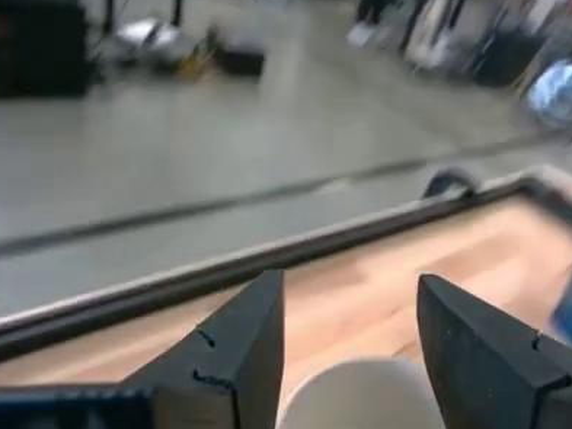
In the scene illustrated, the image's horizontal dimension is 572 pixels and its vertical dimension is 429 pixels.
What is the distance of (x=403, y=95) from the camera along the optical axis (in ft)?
9.038

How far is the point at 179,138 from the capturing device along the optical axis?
2.104m

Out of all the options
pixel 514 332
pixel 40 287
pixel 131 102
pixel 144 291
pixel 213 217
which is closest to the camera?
pixel 514 332

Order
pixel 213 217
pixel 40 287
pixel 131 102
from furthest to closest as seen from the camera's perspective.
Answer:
pixel 131 102, pixel 213 217, pixel 40 287

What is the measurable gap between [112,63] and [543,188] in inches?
92.32

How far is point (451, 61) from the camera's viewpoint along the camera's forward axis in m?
3.350

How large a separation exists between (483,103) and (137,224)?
7.217 ft

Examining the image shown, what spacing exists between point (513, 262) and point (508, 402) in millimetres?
443

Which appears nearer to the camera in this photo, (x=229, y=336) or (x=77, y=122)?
(x=229, y=336)

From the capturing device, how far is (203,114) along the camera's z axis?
7.545 ft

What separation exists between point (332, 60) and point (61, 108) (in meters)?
1.646

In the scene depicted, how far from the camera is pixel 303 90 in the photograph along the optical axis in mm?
2621

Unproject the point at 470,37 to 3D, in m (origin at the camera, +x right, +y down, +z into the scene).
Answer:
(1.459, -1.401, 3.610)

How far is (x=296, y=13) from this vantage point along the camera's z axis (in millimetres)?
3593

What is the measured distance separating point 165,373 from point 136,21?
2.941 meters

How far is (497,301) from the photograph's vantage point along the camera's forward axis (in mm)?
418

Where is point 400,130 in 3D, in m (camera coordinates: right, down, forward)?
(0.600, -0.439, 2.419)

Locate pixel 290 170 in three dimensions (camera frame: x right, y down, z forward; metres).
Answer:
(0.022, -0.187, 2.019)

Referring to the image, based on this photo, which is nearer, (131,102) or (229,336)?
(229,336)

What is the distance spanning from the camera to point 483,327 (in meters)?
0.075

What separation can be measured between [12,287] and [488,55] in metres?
3.394

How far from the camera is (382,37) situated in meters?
3.479

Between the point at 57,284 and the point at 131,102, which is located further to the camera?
the point at 131,102
